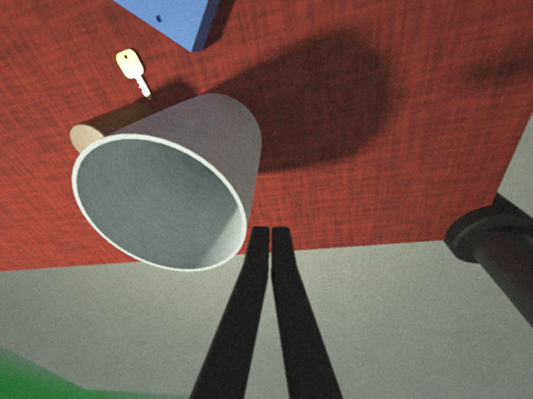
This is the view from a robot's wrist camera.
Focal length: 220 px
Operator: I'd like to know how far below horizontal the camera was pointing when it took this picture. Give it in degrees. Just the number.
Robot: 54
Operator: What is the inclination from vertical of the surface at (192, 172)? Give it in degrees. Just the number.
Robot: 3
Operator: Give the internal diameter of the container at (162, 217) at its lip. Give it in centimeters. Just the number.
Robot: 10.4
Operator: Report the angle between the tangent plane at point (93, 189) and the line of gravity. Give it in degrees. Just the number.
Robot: 1
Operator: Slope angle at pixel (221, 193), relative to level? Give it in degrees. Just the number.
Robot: 87
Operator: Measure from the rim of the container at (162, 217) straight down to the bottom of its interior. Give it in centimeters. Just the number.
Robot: 13.6
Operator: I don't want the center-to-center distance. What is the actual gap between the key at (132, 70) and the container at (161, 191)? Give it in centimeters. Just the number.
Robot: 3.1
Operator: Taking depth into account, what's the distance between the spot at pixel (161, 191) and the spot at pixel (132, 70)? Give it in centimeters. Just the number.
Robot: 12.3
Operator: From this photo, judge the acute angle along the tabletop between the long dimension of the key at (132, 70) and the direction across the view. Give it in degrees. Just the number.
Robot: 73
